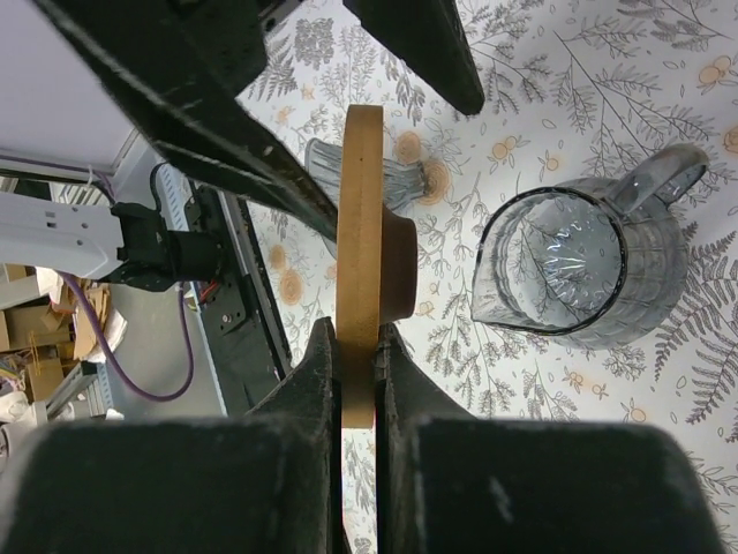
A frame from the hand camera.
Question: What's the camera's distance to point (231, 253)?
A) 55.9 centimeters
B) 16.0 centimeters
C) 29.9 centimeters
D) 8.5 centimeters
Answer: A)

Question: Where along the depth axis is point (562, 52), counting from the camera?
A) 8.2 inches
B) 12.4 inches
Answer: B)

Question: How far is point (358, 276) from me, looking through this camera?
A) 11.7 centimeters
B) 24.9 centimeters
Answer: A)

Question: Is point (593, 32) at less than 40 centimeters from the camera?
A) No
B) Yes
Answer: B)

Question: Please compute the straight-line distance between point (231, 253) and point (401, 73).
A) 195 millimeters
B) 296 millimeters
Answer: B)

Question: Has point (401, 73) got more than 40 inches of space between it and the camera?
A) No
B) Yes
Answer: A)

